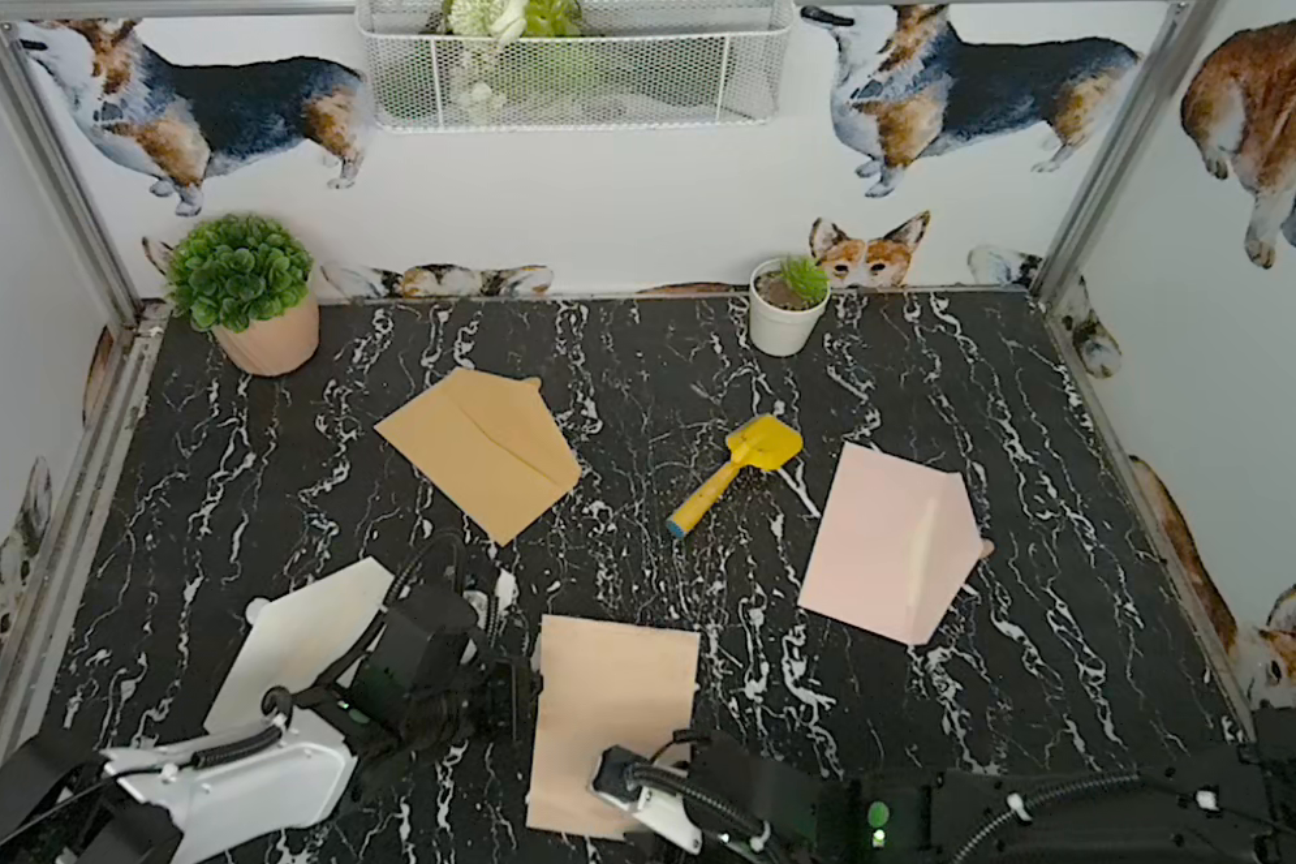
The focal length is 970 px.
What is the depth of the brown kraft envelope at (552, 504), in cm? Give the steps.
Actual span ≈ 10.7 cm
Edges: (519, 541), (584, 468)
Span in the image = √((584 - 519)² + (541 - 468)²) = 98 px
Distance = focal length × actual span / span in the image = 970 × 10.7 / 98 = 105.9 cm
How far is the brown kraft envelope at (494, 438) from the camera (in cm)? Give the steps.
Actual span ≈ 15.3 cm
Edges: (446, 486), (542, 389)
Span in the image = √((542 - 446)² + (486 - 389)²) = 136 px
Distance = focal length × actual span / span in the image = 970 × 15.3 / 136 = 109.1 cm
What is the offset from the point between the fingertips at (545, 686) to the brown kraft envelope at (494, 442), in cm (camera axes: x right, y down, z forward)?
-5.8, -20.9, 20.8
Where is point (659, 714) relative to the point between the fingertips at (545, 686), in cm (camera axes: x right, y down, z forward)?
10.5, 2.8, 0.7
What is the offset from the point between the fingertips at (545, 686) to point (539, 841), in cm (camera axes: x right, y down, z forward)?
-0.4, 11.6, -5.4
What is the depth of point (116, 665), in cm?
93.3
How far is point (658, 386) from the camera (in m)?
1.16
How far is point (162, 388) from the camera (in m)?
1.16
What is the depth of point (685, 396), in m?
1.15
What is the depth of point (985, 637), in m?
0.95
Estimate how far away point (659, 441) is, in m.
1.10
